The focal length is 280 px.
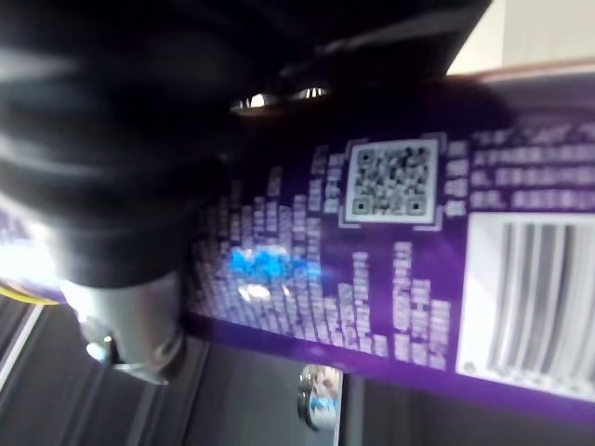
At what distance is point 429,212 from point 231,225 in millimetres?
43

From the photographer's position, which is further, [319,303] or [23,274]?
[23,274]

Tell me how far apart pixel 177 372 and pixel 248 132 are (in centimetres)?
7.4

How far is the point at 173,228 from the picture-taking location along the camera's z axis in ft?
0.206

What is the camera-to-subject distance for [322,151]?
0.204ft

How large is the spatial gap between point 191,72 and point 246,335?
0.202 ft

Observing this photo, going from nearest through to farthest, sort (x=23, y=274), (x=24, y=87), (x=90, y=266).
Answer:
1. (x=24, y=87)
2. (x=90, y=266)
3. (x=23, y=274)

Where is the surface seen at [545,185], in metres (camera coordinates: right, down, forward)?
(0.042, -0.008, 0.046)

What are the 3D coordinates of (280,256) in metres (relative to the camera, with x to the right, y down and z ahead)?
(-0.002, 0.005, 0.065)

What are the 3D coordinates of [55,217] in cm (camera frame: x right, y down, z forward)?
(-4.4, -0.3, 5.3)

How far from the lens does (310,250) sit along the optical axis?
6.2cm

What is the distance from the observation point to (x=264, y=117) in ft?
0.234

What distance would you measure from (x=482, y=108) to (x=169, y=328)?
0.290 ft

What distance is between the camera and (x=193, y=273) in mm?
76

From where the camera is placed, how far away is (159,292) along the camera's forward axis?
7.0 centimetres

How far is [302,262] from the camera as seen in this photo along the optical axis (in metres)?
0.063

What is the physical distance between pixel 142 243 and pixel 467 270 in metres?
0.064

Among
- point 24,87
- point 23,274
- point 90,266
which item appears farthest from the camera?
point 23,274

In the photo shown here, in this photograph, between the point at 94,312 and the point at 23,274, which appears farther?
the point at 23,274

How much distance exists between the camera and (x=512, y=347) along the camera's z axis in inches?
2.03

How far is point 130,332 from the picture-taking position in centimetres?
7.2

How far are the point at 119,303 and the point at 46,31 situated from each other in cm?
5.3

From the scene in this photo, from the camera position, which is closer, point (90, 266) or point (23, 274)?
point (90, 266)
